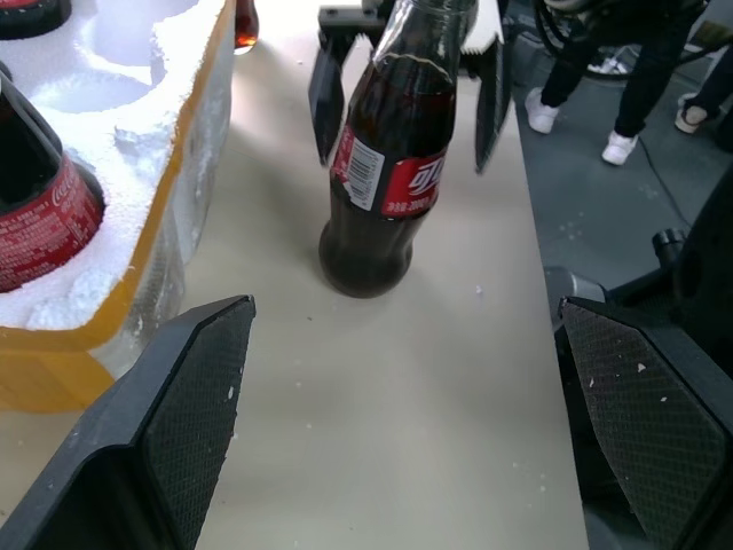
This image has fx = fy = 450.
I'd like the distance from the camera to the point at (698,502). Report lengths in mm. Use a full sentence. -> Along the camera's viewing axis, the point at (698,502) is 62 millimetres out.
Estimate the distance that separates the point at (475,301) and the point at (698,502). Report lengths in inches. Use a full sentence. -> The vector from the point at (475,301) to the point at (698,502) has a length of 8.2 inches.
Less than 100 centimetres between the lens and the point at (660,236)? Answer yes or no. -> Yes.
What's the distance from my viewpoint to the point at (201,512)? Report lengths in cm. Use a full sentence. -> Measured from the camera, the point at (201,512) is 7.2 centimetres away.
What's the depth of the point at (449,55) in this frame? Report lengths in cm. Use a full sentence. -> Seen from the camera, the point at (449,55) lies at a depth of 17.0 centimetres.
